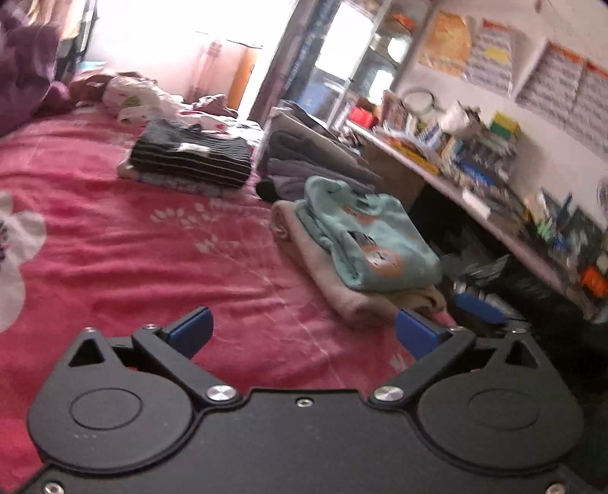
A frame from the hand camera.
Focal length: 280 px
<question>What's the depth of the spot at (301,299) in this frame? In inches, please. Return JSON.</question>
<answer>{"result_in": 14.0}</answer>
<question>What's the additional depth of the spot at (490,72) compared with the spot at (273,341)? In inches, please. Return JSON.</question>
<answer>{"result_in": 32.3}</answer>
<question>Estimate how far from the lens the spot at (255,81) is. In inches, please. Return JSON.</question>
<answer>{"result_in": 79.1}</answer>
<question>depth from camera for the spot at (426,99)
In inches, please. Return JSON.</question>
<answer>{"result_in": 57.8}</answer>
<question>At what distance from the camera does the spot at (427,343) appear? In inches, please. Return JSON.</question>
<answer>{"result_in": 3.8}</answer>
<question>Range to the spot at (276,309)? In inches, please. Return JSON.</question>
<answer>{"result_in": 12.8}</answer>
